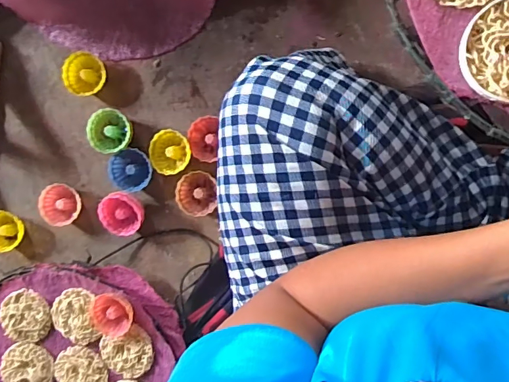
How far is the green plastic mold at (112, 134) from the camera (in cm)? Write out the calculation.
Opposite edges: (85, 130), (133, 130)
True span: about 6.9 cm
Span in pixels = 133 - 85 = 48 px
Focal length: about 430 px
Distance = focal length * true span / span in pixels = 430 * 6.9 / 48 = 61.8 cm
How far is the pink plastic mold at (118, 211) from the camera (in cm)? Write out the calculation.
Opposite edges: (97, 214), (144, 214)
True span: about 6.9 cm
Span in pixels = 144 - 97 = 47 px
Distance = focal length * true span / span in pixels = 430 * 6.9 / 47 = 63.1 cm
